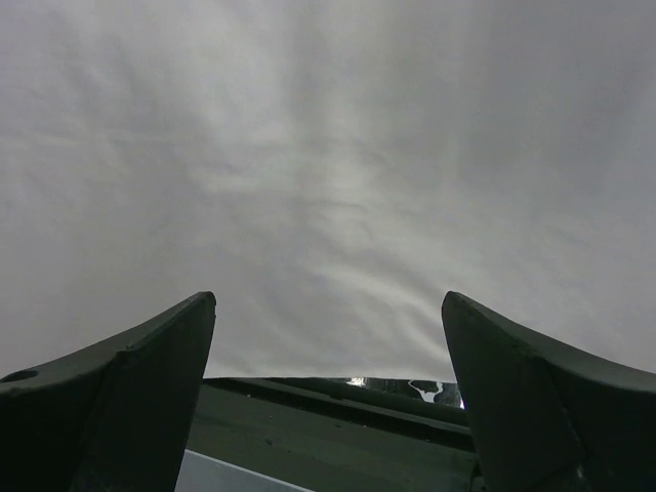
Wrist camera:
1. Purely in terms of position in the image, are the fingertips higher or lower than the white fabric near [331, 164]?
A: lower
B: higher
A
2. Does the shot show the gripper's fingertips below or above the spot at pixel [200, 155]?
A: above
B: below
B
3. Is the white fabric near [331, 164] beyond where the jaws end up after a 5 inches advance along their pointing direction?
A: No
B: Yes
A
